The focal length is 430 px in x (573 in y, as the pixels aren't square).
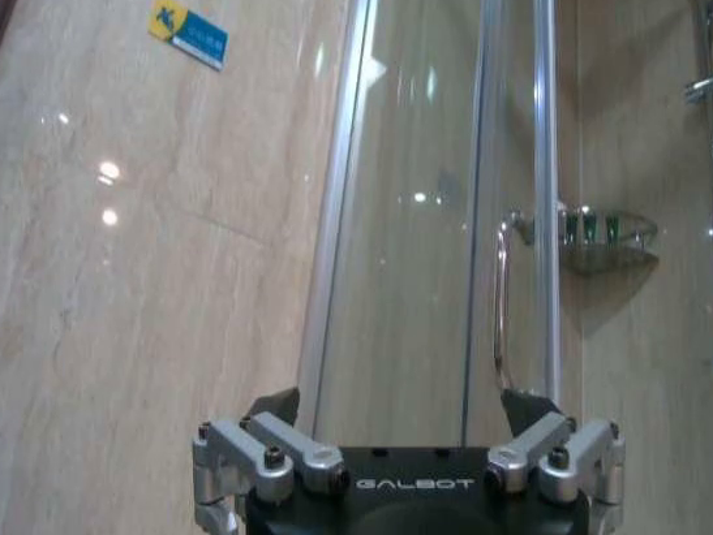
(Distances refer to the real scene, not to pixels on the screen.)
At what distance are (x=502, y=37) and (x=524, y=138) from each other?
113mm

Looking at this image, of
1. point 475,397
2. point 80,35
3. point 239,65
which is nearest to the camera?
point 475,397

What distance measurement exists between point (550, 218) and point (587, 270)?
836 millimetres

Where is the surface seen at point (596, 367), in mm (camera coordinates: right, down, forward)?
(632, 198, 1084)

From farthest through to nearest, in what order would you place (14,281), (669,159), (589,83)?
(589,83)
(669,159)
(14,281)

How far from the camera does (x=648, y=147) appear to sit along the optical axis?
111.3cm

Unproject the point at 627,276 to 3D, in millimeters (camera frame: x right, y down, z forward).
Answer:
(713, 18, 1075)

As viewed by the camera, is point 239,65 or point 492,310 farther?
point 239,65

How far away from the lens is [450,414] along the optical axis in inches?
17.57

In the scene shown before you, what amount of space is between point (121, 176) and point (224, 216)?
15.3 cm

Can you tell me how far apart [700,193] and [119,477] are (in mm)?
1250

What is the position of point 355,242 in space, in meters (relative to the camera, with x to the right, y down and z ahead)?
(0.001, -0.033, 0.763)

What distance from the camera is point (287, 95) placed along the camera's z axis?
81.0 centimetres

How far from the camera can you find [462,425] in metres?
0.43

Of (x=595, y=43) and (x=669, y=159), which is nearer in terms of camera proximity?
(x=669, y=159)

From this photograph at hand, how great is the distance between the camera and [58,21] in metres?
0.65

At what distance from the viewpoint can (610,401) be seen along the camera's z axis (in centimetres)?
102.7

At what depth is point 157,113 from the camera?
0.69 metres

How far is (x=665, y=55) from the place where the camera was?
1129mm

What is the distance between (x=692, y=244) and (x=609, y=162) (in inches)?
12.51

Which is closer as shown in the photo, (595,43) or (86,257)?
(86,257)

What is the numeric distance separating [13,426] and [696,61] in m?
1.50

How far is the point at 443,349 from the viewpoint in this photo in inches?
18.73
